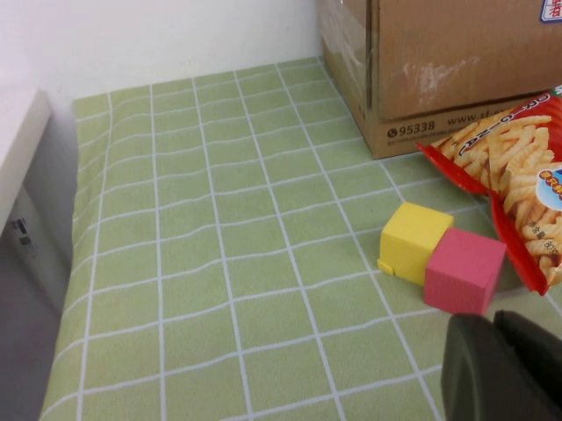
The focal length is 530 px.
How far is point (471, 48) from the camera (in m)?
0.40
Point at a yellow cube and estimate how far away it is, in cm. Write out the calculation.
Location: (415, 242)
Edges: (395, 274), (427, 208)
Apparent size = √((427 − 395)² + (274 − 208)²) = 73 px
Actual size ≈ 4.9 cm
Depth = focal length × actual size / apparent size = 530 × 4.9 / 73 = 35.6 cm
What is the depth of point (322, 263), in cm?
37.6
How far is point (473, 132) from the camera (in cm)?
39.3
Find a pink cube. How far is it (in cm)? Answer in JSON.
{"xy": [464, 271], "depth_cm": 31.1}
